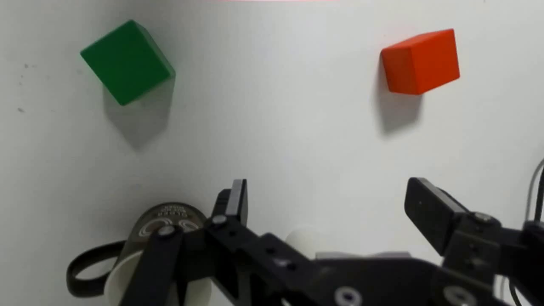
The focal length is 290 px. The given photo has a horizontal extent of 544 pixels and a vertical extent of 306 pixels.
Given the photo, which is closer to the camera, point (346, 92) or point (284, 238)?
point (346, 92)

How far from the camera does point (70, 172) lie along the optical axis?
0.972 feet

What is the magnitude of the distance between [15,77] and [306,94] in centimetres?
27.8

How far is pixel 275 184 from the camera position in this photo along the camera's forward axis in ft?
1.12

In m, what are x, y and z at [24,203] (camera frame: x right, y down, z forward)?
(-0.247, 0.052, 0.296)

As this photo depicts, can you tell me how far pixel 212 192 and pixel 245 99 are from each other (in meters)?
0.11

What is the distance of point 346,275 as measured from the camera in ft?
0.26

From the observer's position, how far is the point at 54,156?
289mm

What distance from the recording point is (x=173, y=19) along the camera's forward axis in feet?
0.91

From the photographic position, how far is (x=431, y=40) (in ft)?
0.91

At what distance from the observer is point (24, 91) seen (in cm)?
27.0

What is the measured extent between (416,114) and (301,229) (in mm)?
198

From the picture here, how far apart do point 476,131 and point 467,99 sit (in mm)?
48

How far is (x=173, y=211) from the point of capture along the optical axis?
30.2 centimetres

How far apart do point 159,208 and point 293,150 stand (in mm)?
161

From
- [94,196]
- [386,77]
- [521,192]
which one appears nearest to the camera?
[94,196]

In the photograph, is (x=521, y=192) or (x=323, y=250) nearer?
(x=323, y=250)

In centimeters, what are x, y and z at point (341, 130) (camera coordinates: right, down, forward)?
(8.7, -2.6, 33.9)

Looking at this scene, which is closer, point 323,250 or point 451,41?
point 451,41

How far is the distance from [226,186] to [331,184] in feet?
0.42

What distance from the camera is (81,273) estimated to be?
0.33 meters

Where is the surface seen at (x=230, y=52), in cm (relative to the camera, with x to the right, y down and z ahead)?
(-3.7, -10.1, 29.4)

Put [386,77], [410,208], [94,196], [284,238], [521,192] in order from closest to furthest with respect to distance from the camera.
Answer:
[410,208] → [94,196] → [386,77] → [284,238] → [521,192]
